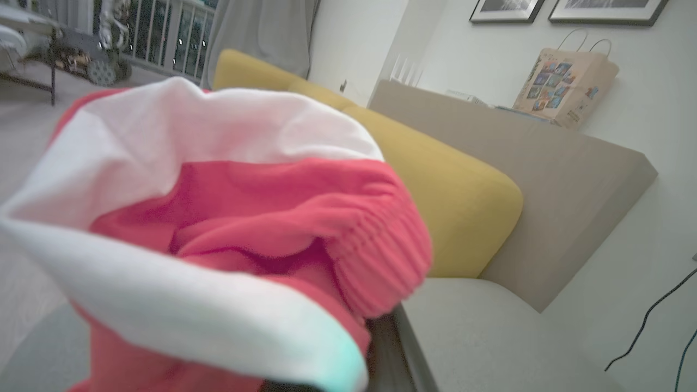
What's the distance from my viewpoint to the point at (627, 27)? Approx. 101.2 centimetres.
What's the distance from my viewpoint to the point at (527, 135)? Approx. 97.0 centimetres.
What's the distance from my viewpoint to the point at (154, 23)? Approx. 287.4 centimetres.
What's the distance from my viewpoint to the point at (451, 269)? Approx. 88.5 centimetres.
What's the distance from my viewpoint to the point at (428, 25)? Approx. 189.5 centimetres.
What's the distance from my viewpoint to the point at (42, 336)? Approx. 30.8 centimetres.
